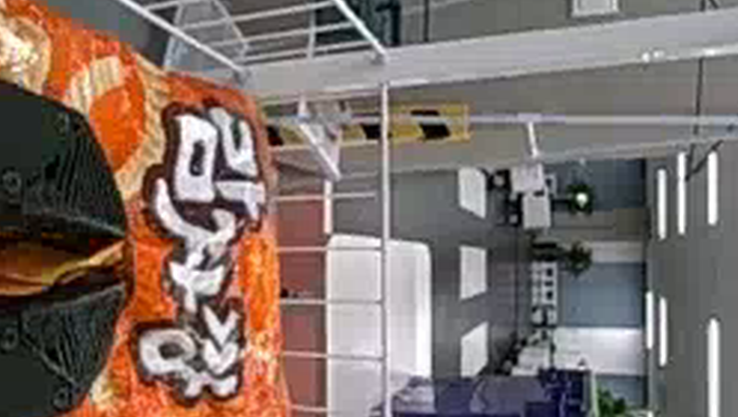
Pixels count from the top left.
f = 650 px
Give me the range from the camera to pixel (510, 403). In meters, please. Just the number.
0.951
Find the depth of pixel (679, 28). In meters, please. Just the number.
0.285
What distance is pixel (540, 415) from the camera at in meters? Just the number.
0.885
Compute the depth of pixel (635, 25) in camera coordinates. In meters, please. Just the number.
0.290
